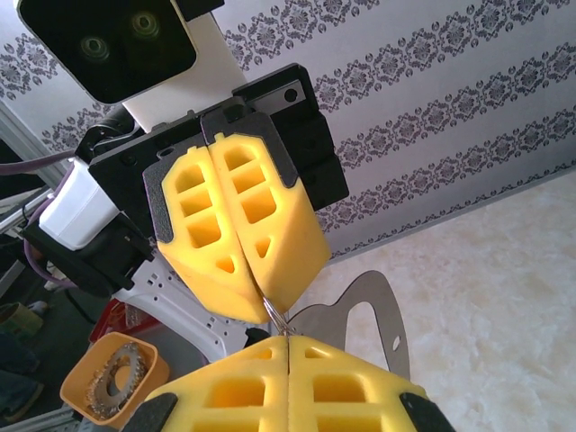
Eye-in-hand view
What distance is there between the surface at (223, 178) and the surface at (125, 163)? Answer in centimeters. Tell me briefly.
Estimated: 5.5 cm.
distance the surface at (318, 269) and the surface at (555, 105)
Answer in centimeters. Tell me briefly.
Looks like 82.5 cm.
How far does the surface at (116, 192) lie from the point of view of this shot? Answer in centimeters. Tell me briefly.
I'd estimate 15.3 cm.
For this image, determine the depth of the surface at (223, 178). Answer in centimeters. Tell me briefly.
It's roughly 12.2 cm from the lens.
the surface at (125, 163) vs the surface at (555, 105), which is further away
Tell me briefly.
The surface at (555, 105) is farther.
What's the distance from my viewpoint to the surface at (76, 99)? Answer in centimeters. Tell me briefly.
About 62.5 cm.
how far away is the surface at (72, 380) from the camera in this shot
Answer in centimeters. Tell me briefly.
It's roughly 78.7 cm from the lens.
Tell me how far into the scene the surface at (318, 269) sits, measured from the camera. Answer in centimeters. Tell me briefly.
It's 12.0 cm away.
